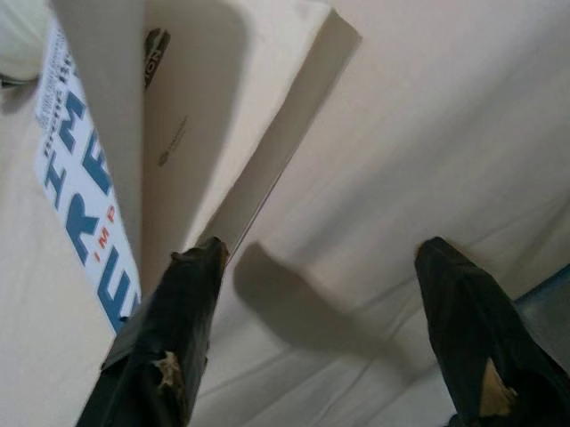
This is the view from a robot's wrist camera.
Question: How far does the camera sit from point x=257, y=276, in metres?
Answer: 0.125 metres

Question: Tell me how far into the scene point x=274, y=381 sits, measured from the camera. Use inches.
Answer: 5.5 inches

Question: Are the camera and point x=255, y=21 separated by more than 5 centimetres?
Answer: yep

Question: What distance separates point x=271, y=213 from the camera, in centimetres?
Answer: 12.1 centimetres

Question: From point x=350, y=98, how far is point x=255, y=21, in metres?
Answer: 0.037 metres

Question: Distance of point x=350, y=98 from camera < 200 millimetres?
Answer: yep

